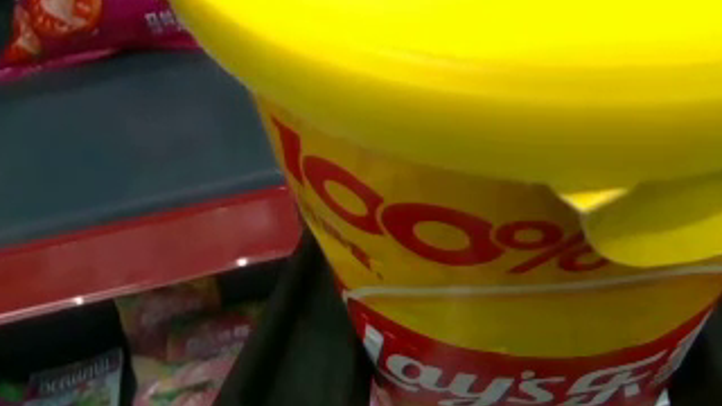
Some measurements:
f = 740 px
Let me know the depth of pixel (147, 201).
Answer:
410 mm
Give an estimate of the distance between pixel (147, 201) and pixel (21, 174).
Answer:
93 mm
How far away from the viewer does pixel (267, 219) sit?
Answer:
408 mm
